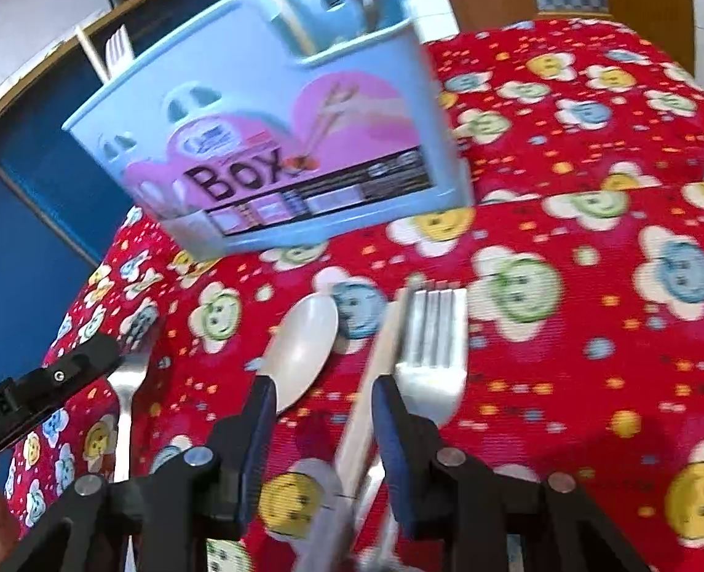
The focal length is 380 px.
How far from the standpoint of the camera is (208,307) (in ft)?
0.642

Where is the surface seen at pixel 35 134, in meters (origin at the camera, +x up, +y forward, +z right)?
(0.242, 0.397, -0.486)

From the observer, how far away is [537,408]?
11.3cm

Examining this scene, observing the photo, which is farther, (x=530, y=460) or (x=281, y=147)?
(x=281, y=147)

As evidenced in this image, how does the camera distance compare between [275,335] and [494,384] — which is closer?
[494,384]

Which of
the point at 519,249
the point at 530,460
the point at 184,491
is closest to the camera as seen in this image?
the point at 184,491

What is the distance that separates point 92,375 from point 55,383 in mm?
23

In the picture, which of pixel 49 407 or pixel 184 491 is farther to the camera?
pixel 49 407

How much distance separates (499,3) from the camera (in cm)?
89.4

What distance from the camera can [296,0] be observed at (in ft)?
0.474

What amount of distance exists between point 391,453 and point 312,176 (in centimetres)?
12.4

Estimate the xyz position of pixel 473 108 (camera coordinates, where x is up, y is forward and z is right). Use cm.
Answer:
(12.7, 24.1, 8.9)

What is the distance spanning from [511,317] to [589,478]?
0.067 meters

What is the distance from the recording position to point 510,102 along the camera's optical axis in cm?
22.9

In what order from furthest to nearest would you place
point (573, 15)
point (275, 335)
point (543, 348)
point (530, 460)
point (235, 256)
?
point (573, 15)
point (235, 256)
point (275, 335)
point (543, 348)
point (530, 460)

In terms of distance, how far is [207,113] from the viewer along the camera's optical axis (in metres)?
0.140

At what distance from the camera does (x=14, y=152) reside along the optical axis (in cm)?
37.5

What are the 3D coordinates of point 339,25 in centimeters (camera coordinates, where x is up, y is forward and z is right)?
(13.0, 15.6, -0.4)

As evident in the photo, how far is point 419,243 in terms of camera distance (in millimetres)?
169

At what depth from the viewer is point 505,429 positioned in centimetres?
11.4

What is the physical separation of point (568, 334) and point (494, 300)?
33 millimetres

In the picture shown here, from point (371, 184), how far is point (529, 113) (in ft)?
0.456

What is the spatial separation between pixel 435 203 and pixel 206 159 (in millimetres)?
111
